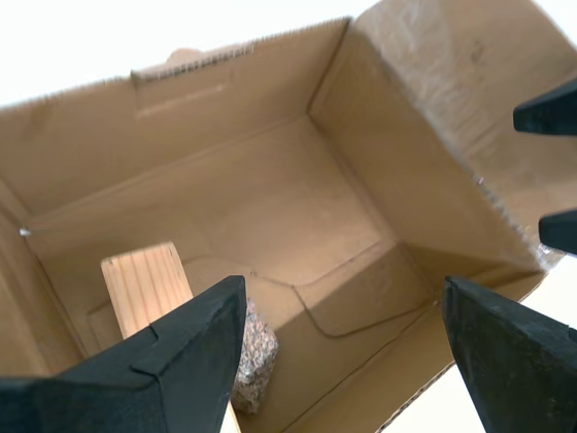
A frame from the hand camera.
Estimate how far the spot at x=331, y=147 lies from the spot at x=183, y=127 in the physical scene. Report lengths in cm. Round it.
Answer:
13 cm
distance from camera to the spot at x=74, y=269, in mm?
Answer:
254 mm
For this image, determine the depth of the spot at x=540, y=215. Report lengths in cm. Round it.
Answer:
22 cm
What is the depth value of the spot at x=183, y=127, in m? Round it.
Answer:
0.26 m
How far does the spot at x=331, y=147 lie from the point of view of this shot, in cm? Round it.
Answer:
34 cm
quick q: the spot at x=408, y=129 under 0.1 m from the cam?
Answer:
Nope
